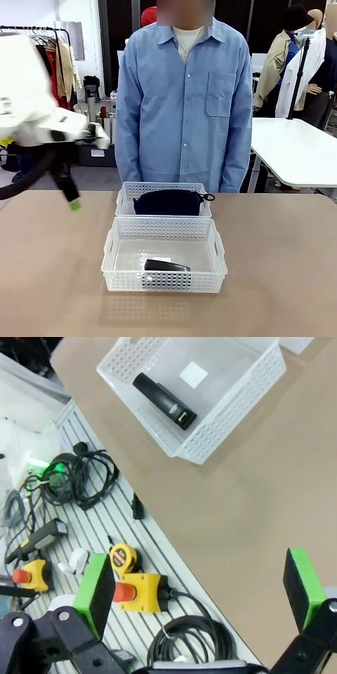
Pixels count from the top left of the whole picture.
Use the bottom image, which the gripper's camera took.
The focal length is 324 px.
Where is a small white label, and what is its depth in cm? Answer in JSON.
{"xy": [194, 374], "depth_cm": 54.0}
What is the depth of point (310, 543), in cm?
36.4
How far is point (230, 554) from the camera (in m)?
0.413
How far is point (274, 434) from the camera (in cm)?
43.2
